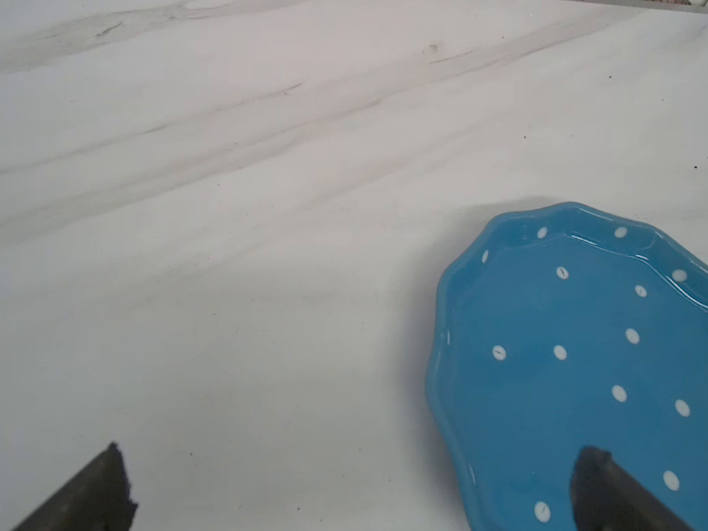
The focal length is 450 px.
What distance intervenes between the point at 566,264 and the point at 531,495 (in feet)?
0.379

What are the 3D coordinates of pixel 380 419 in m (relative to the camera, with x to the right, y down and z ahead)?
(0.012, 0.064, 0.215)

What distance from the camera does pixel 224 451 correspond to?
0.200m

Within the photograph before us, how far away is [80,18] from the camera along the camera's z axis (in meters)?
0.296

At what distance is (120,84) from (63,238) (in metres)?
0.106

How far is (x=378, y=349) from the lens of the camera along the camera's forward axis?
229 millimetres

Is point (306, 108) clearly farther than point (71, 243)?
Yes

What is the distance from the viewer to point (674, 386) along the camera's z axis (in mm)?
235

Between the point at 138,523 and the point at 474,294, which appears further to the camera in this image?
the point at 474,294

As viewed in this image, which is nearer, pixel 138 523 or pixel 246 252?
pixel 138 523

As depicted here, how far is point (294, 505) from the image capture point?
0.641 feet

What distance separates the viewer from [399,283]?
0.247 metres

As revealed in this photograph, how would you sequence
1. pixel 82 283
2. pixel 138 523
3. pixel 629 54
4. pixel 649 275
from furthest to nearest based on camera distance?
pixel 629 54 → pixel 649 275 → pixel 82 283 → pixel 138 523

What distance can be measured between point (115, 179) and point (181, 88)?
7.4 centimetres

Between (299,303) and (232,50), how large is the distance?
184 millimetres

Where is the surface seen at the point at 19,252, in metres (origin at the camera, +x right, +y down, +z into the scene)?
(-0.163, -0.007, 0.221)

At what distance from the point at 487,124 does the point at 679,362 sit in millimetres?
174

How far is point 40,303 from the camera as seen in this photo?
21.3cm

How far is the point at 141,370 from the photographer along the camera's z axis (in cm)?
20.8

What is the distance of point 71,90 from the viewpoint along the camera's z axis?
0.881 feet

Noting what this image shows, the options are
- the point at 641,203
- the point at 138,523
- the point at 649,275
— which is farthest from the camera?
the point at 641,203

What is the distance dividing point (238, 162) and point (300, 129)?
46mm

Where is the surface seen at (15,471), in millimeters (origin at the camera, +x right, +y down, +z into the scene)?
(-132, 74, 185)
